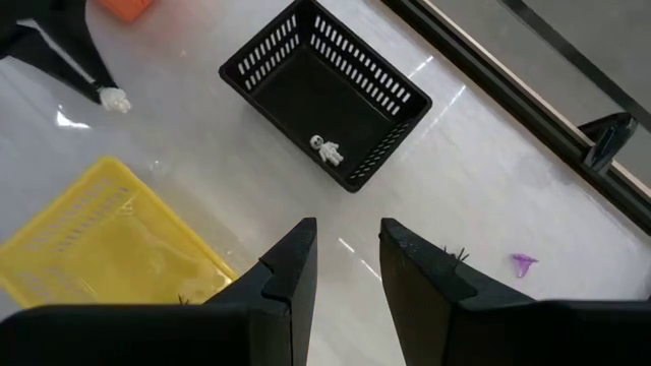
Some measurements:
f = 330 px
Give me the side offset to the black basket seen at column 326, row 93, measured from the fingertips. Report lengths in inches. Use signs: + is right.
-0.3
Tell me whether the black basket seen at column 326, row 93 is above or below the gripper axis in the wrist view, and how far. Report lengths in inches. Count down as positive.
-0.9
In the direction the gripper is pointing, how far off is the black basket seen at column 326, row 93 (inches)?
9.9
